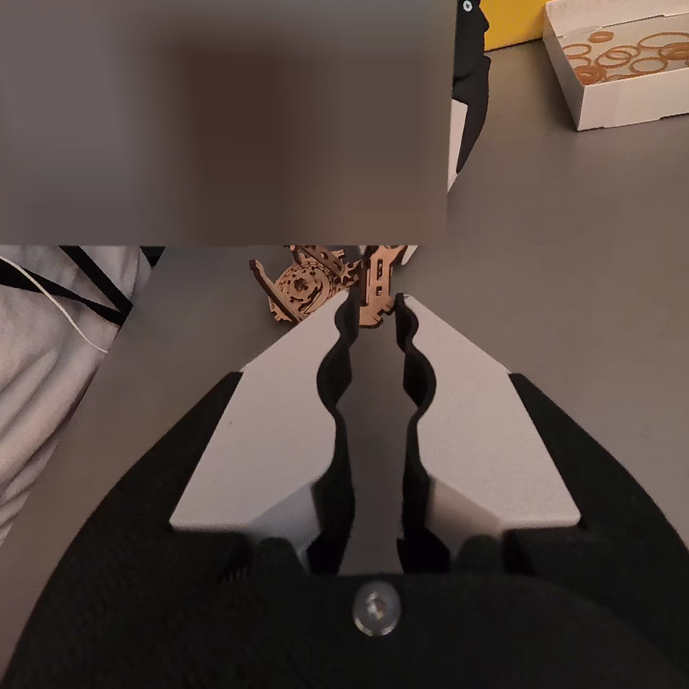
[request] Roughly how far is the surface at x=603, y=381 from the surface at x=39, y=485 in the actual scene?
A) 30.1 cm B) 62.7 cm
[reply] A
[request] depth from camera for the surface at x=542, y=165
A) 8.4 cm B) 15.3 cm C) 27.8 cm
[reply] C
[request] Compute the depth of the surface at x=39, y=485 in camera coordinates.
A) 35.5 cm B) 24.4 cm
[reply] B
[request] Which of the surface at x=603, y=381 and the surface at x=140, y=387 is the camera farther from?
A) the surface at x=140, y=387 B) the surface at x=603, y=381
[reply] A
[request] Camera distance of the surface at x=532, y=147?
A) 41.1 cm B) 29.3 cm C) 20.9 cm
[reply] B
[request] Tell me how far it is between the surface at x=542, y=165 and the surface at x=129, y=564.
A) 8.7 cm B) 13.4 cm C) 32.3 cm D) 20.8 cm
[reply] C
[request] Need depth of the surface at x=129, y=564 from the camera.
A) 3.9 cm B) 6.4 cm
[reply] B
